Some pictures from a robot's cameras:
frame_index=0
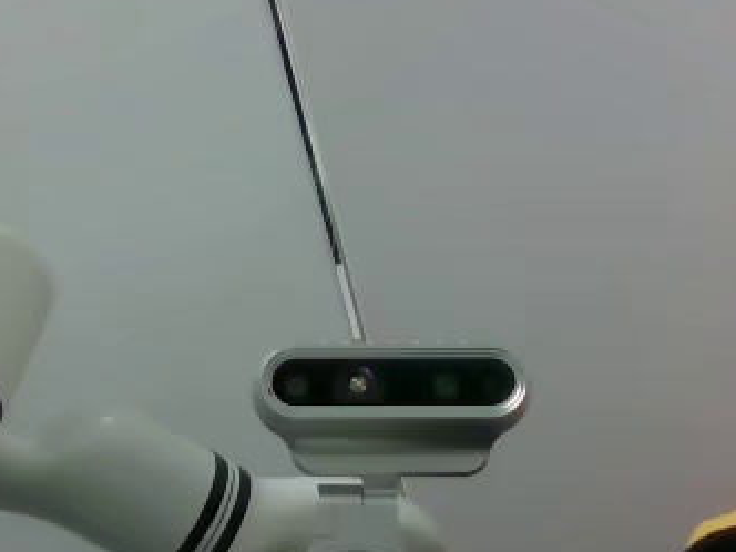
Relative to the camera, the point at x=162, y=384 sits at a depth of 72.8 centimetres.
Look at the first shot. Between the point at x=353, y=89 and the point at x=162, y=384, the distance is 19.4 centimetres.
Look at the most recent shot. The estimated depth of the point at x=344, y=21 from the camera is 75.4 centimetres.
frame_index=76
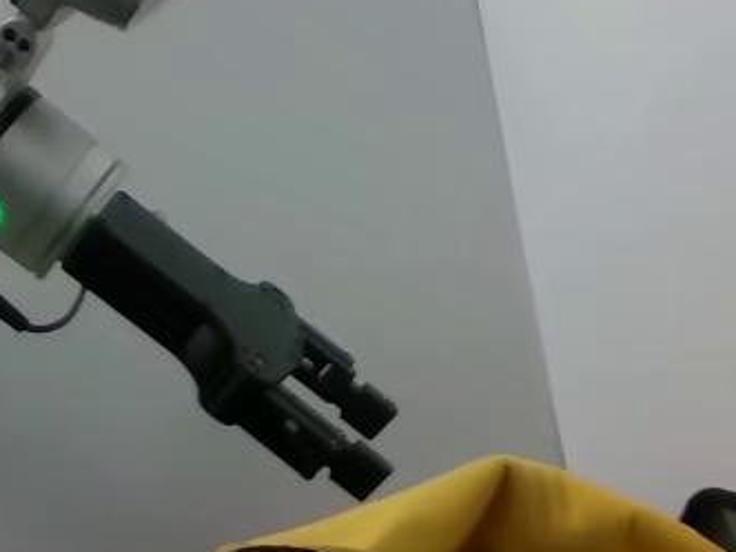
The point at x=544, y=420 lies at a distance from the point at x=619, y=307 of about 10.2 centimetres.
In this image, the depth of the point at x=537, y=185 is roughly 88.2 centimetres.
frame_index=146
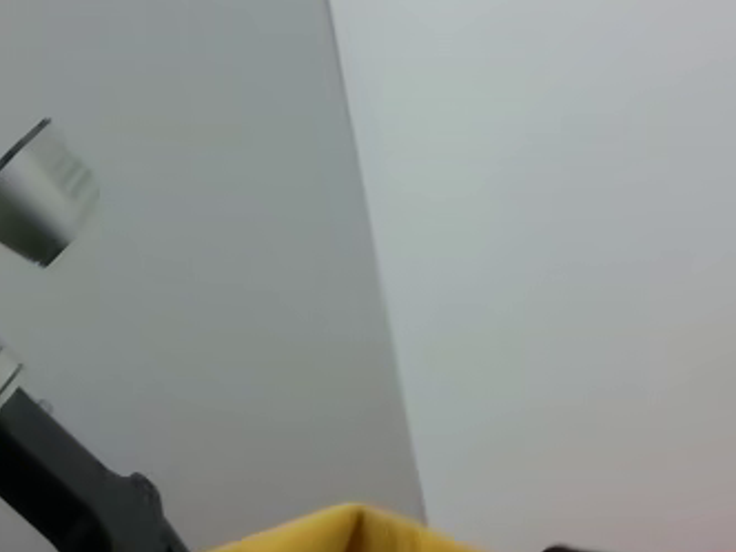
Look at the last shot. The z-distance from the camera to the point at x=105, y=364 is 82.4 centimetres.
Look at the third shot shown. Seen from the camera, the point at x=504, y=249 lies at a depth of 82.9 centimetres.
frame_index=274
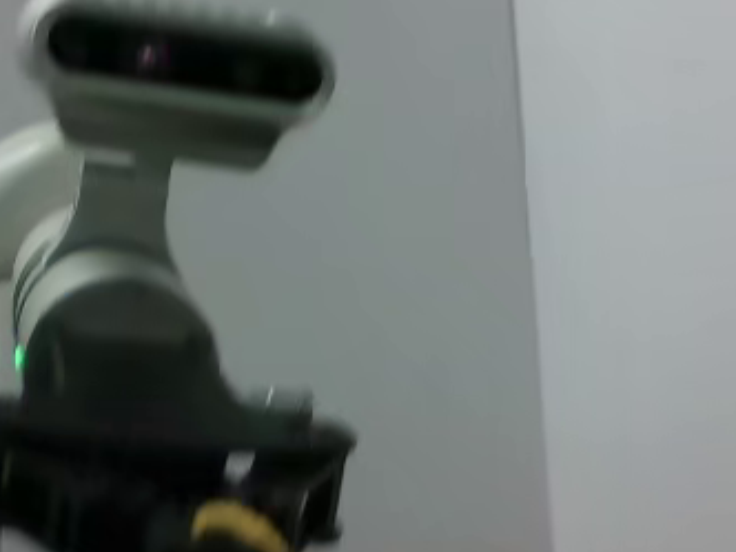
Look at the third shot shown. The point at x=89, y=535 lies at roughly 54.7 centimetres from the camera.
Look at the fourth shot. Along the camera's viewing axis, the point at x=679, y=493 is 86.5 centimetres out.
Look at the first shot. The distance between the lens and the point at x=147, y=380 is 72.9 centimetres.
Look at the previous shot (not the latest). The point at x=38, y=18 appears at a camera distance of 84.4 centimetres.
